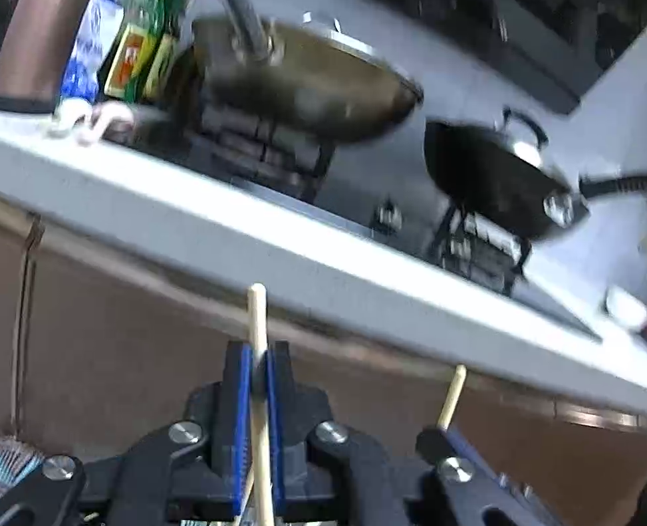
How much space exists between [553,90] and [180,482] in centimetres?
99.6

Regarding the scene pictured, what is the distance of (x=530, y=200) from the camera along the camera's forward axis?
509 mm

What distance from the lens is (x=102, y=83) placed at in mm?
474

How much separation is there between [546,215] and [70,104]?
599 mm

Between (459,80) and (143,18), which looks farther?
(459,80)

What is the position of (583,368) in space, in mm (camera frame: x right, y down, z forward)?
(291, 117, 375)

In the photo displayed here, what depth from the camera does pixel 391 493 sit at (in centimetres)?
6.5

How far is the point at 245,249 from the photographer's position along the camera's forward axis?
27.1cm

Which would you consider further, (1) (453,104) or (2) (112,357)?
(1) (453,104)

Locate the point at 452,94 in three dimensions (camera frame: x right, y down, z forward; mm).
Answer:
(293, -359, 810)

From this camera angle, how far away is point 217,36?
0.393 m

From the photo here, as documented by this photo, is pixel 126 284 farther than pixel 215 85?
No

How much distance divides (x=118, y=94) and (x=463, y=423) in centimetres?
63.6

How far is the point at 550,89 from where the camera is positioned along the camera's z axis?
768 millimetres

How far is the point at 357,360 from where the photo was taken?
32.5cm

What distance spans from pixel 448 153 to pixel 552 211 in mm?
175

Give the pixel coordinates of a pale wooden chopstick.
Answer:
(260, 329)

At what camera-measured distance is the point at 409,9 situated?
0.676 metres
